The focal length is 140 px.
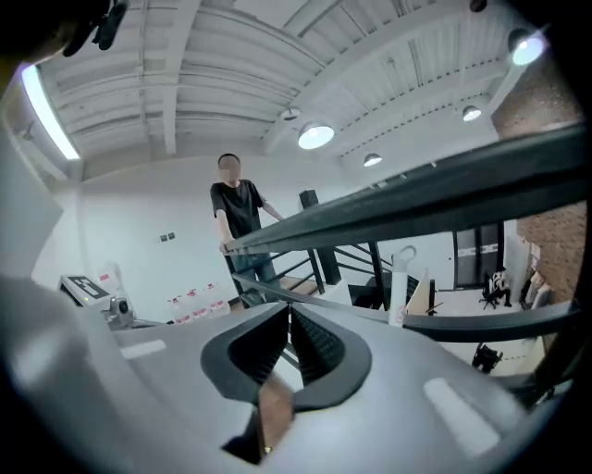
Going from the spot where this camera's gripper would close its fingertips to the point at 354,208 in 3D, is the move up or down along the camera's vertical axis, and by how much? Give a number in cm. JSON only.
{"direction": "up", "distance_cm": 8.6}

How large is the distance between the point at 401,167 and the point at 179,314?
6.51m

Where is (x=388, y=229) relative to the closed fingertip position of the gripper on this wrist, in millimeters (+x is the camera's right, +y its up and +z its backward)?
(133, 58, -55)

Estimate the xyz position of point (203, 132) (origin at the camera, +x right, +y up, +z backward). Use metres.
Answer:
(-1.609, 1.810, -1.944)

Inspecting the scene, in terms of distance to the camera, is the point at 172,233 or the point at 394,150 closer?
the point at 172,233

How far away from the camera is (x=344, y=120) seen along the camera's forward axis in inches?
109.69

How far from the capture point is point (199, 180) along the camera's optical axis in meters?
2.05

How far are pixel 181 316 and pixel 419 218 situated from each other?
247.4cm

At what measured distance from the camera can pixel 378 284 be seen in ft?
8.86

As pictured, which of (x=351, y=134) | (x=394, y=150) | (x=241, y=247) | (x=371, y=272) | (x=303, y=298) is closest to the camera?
(x=303, y=298)

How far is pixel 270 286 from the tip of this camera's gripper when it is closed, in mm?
479

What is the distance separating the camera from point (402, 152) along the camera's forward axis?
11.355ft

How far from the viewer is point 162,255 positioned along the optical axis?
5.329 ft

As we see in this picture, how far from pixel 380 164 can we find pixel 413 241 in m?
2.89

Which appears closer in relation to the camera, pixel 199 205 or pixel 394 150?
pixel 199 205

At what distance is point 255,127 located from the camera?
2353 mm

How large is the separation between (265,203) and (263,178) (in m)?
1.71

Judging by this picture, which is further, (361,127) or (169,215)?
(361,127)

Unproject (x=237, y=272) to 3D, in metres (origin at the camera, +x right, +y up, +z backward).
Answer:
(-0.421, -0.303, -1.009)

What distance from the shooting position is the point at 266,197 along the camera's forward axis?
111.81 inches

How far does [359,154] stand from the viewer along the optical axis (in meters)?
4.50

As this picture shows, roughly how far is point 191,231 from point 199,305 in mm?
1134

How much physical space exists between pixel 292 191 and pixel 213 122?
2184 mm

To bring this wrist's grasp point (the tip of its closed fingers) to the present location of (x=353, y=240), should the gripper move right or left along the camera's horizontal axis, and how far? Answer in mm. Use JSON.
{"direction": "right", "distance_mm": 103}

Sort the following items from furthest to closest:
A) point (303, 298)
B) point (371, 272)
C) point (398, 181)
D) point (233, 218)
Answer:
point (371, 272) > point (233, 218) > point (303, 298) > point (398, 181)

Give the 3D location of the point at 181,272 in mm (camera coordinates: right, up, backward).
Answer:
(-1678, -602, -1758)

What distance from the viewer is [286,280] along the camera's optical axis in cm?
263.9
